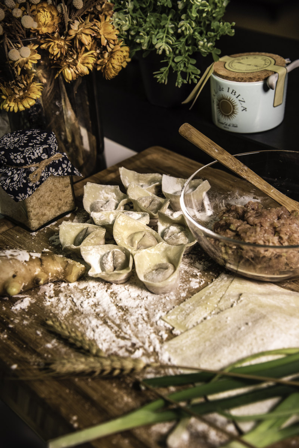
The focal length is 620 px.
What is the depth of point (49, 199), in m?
0.685
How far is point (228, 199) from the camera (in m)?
0.699
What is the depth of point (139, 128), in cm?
89.0
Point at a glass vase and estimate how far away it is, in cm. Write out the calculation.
Pixel: (68, 118)
Opposite edges: (36, 67), (100, 170)
Size in the image = √((100 - 36)² + (170 - 67)²) = 121 px
Actual size ≈ 14.3 cm
Depth = focal length × actual size / size in the image = 620 × 14.3 / 121 = 73.3 cm
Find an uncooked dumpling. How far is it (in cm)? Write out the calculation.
Pixel: (113, 214)
Opposite edges: (92, 218), (149, 215)
Size in the image = √((149 - 92)² + (218 - 215)²) = 57 px
Actual size ≈ 6.2 cm
Depth = focal length × actual size / size in the image = 620 × 6.2 / 57 = 67.4 cm
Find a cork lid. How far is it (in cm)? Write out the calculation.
Pixel: (247, 66)
Opposite edges: (214, 70), (285, 61)
Size in the image = √((285 - 214)² + (70 - 61)²) = 72 px
Actual size ≈ 8.3 cm
Depth = focal length × actual size / size in the image = 620 × 8.3 / 72 = 71.5 cm
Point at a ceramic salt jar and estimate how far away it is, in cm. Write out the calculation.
Pixel: (248, 92)
Opposite edges: (233, 131), (262, 53)
Size in the image = √((262 - 233)² + (131 - 53)²) = 83 px
Actual size ≈ 9.7 cm
Depth = focal length × actual size / size in the image = 620 × 9.7 / 83 = 72.5 cm
